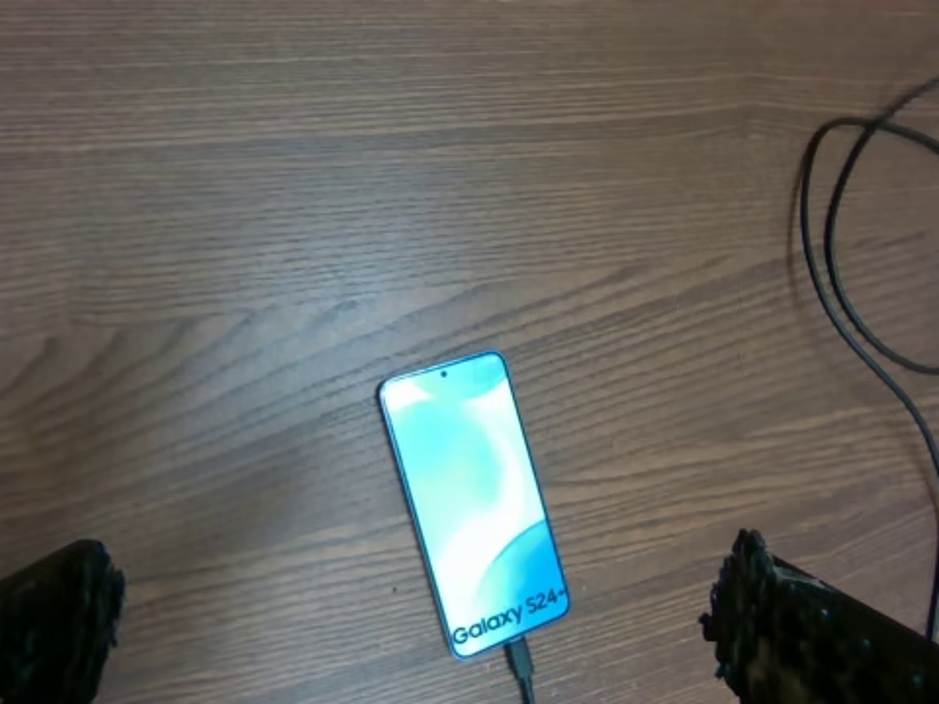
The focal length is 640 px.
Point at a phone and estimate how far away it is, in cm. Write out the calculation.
Pixel: (448, 403)
Edge pixels: (438, 364), (514, 637)
Size in pixels = √((514 − 438)² + (637 − 364)²) = 283 px
Actual size ≈ 15.8 cm
Distance from the camera = focal length × actual size / size in pixels = 640 × 15.8 / 283 = 35.7 cm
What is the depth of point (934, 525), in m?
0.467
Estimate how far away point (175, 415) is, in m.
0.318
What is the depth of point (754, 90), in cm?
44.5
